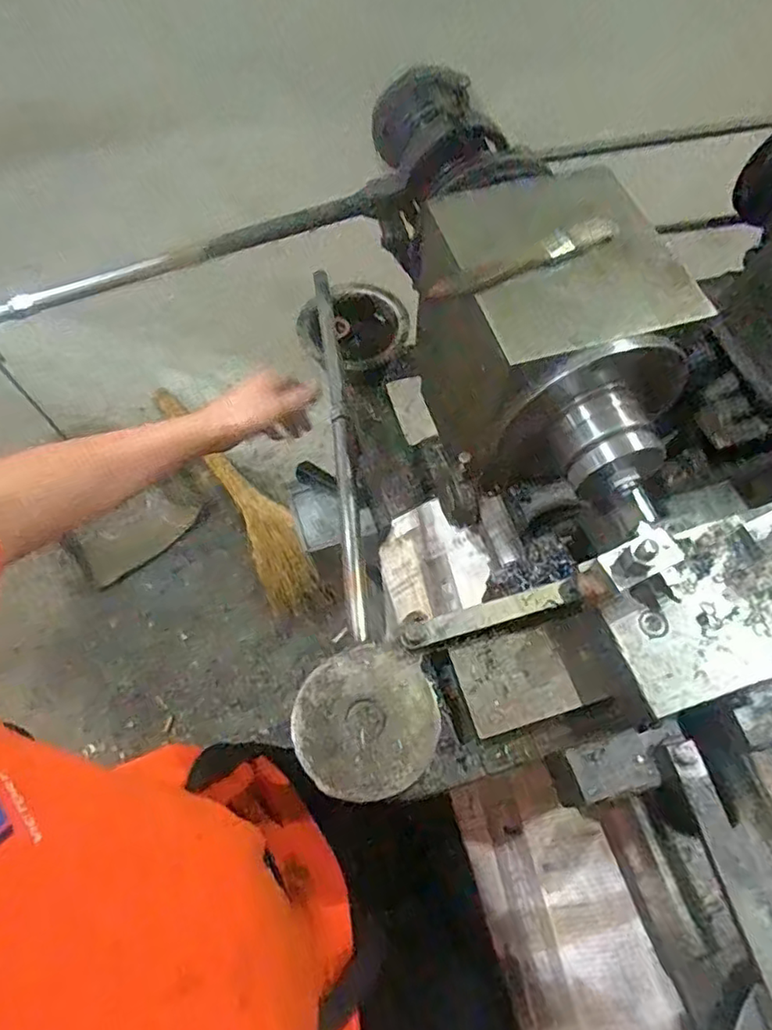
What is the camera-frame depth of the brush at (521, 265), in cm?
41.7
